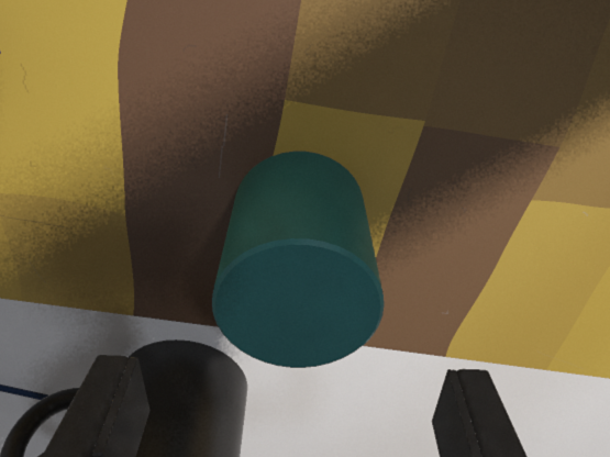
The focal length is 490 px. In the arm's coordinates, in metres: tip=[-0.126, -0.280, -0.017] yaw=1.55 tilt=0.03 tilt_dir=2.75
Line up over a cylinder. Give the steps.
Cylinder: pixel (298, 265)
Where the gripper would land: (293, 310)
Offset right in the image ~ 0.001 m
Offset up in the image ~ 0.019 m
Image right, in the arm's axes = (cos(yaw), sin(yaw)) = (cos(1.55), sin(1.55)) = (0.021, 1.000)
Image up, in the arm's axes = (-sin(yaw), cos(yaw)) = (-1.000, 0.021)
Move = offset right * image right + offset up * image up = 0.001 * (0.021, 1.000) + 0.019 * (-1.000, 0.021) = (-0.019, 0.001) m
Target = tip + move = (-0.126, -0.280) + (-0.019, 0.001) = (-0.145, -0.279) m
Length of the move = sqrt((-0.019)**2 + 0.001**2) = 0.019 m
Lined up before the move (within 0.02 m)? 0.019 < 0.02, so yes
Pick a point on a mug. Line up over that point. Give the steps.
Mug: pixel (178, 419)
Where the gripper would land: (293, 310)
Offset right in the image ~ -0.050 m
Offset up in the image ~ -0.088 m
Image right, in the arm's axes = (cos(yaw), sin(yaw)) = (cos(1.55), sin(1.55)) = (0.021, 1.000)
Image up, in the arm's axes = (-sin(yaw), cos(yaw)) = (-1.000, 0.021)
Move = offset right * image right + offset up * image up = -0.050 * (0.021, 1.000) + (-0.088) * (-1.000, 0.021) = (0.087, -0.052) m
Target = tip + move = (-0.126, -0.280) + (0.087, -0.052) = (-0.039, -0.332) m
Length of the move = sqrt(0.087**2 + (-0.052)**2) = 0.101 m
Lined up before the move (within 0.02 m)? 0.101 >= 0.02, so no
